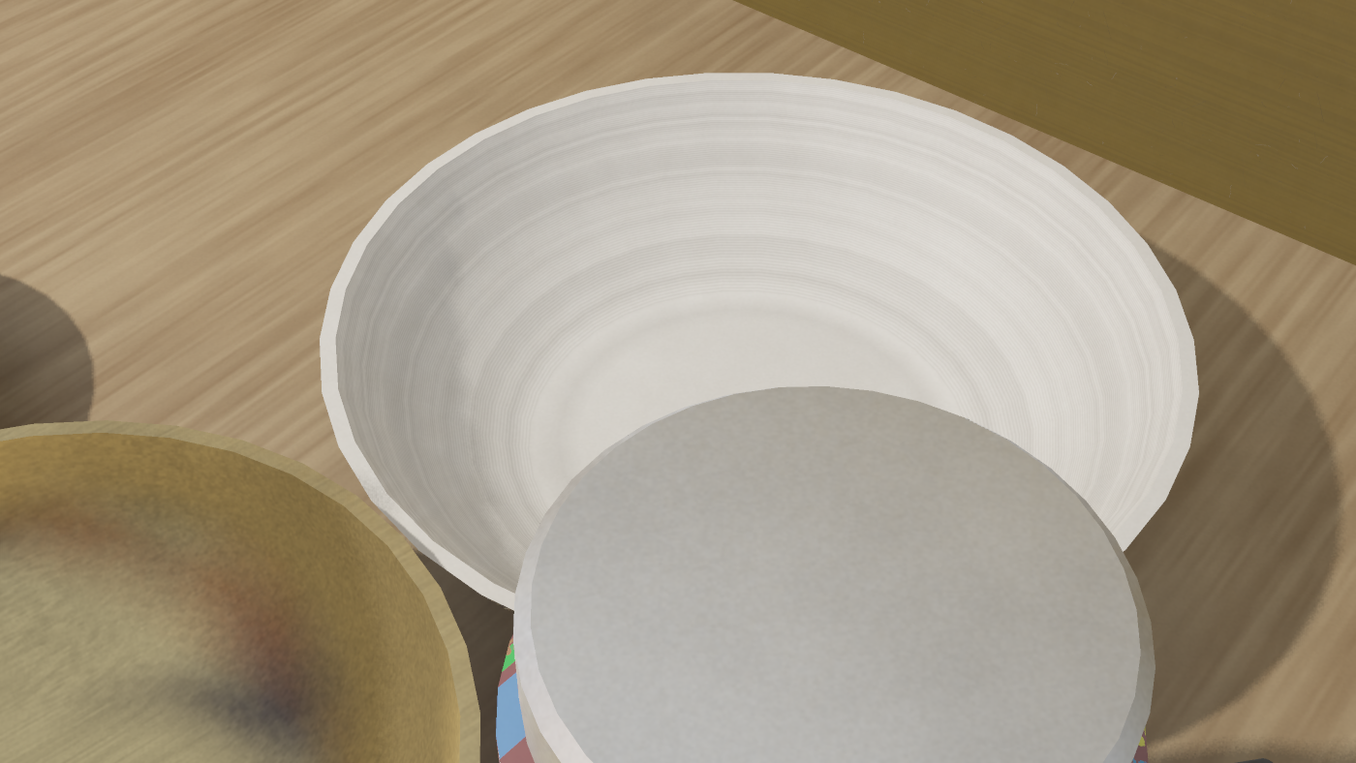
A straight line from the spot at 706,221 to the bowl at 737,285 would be 17 mm long.
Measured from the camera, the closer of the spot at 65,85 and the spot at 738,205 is the spot at 738,205.
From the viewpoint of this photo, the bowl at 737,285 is 370 mm away.
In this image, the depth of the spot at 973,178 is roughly 360 mm.
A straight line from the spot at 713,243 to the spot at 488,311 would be 58 mm long.
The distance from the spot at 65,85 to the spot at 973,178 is 246 mm.
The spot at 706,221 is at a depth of 373 mm.
